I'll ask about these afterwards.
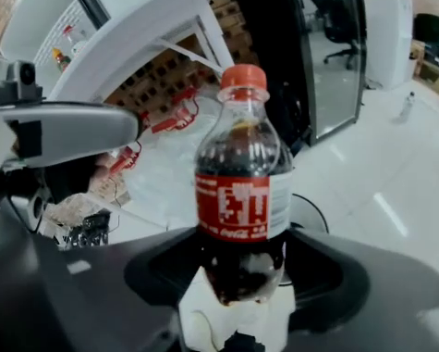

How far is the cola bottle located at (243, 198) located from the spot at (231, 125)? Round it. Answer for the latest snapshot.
Roughly 5 cm.
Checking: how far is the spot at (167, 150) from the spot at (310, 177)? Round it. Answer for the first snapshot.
Somewhere around 61 cm.
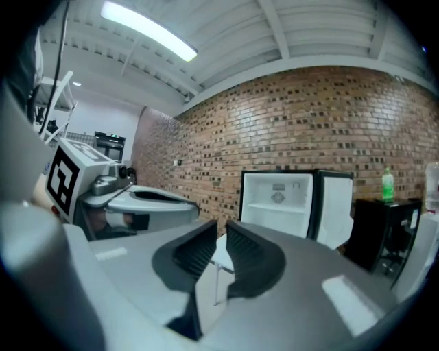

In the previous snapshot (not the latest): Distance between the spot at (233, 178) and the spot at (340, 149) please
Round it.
Best guess: 77 cm.
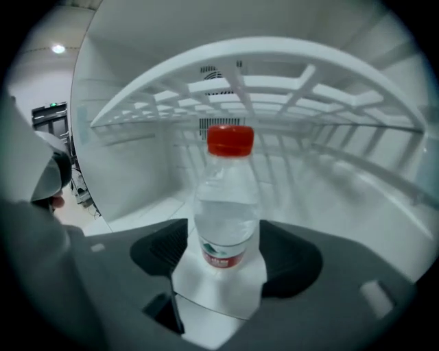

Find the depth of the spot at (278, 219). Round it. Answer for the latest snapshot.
Roughly 21 cm.
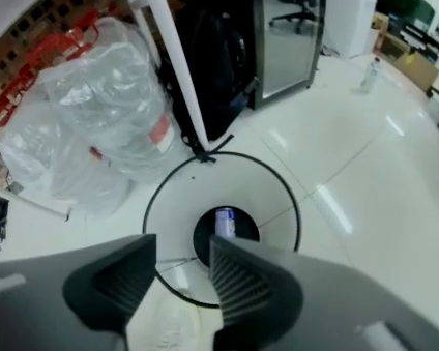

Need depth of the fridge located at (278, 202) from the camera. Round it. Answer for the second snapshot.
Somewhere near 67 cm.
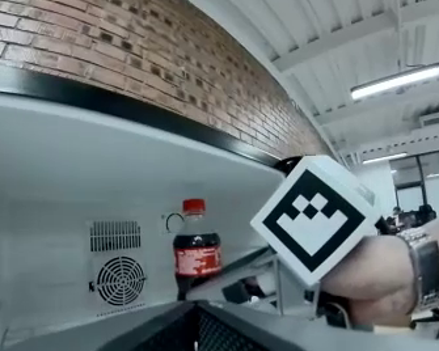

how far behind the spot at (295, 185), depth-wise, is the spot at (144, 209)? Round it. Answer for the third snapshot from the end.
Approximately 5 cm.
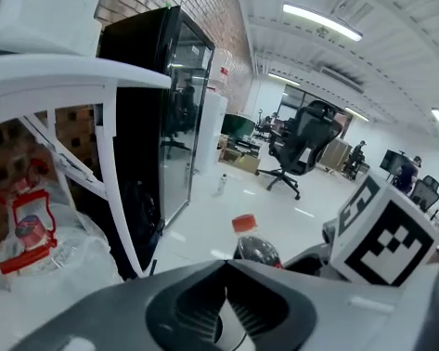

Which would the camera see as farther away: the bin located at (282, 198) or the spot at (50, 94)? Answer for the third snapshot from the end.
The bin located at (282, 198) is further away.
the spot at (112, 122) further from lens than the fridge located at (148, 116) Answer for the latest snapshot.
No.
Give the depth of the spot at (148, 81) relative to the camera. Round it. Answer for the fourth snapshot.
It's 27 cm away.
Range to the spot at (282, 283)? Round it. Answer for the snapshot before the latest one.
Depth: 13 cm.
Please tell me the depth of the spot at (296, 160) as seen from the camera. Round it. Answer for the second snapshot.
It's roughly 77 cm from the lens.
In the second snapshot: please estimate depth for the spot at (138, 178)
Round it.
The depth is 363 cm.
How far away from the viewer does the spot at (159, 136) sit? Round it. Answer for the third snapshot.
I'd estimate 25 cm.
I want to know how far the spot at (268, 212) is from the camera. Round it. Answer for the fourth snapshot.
47 cm from the camera.
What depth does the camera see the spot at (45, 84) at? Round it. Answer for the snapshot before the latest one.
The camera is 9 cm from the spot at (45, 84).
